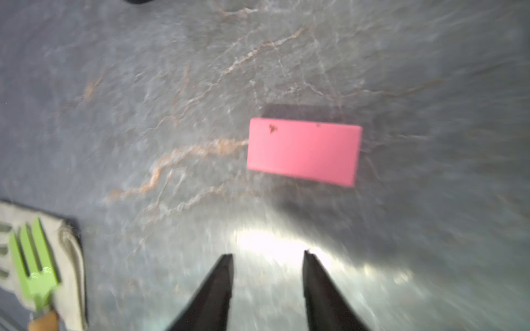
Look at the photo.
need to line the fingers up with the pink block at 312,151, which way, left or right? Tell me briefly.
The pink block at 312,151? right.

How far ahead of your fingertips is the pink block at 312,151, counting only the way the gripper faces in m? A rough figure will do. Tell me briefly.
Looks like 0.03 m.

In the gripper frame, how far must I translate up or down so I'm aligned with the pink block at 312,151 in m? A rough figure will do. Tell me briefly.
Target offset 0.05 m up.

